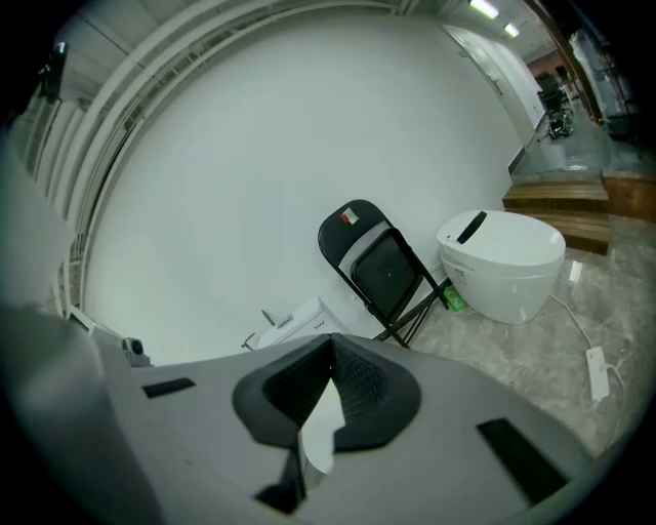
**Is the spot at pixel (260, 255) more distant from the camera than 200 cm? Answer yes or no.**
no

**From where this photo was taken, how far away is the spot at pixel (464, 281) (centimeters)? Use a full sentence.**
In camera coordinates, the spot at pixel (464, 281) has a depth of 68 cm.

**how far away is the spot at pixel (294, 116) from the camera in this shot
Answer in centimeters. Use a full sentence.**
In this image, the depth of the spot at pixel (294, 116) is roughly 73 cm.

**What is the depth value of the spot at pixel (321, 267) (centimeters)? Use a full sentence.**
Measured from the camera, the spot at pixel (321, 267) is 92 cm away.

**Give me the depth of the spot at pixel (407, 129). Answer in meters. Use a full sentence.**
Relative to the camera, the spot at pixel (407, 129) sits at a depth of 0.81 m.

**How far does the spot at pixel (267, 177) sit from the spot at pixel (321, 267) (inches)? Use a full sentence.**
A straight line from the spot at pixel (321, 267) to the spot at pixel (267, 177) would be 24 in long.

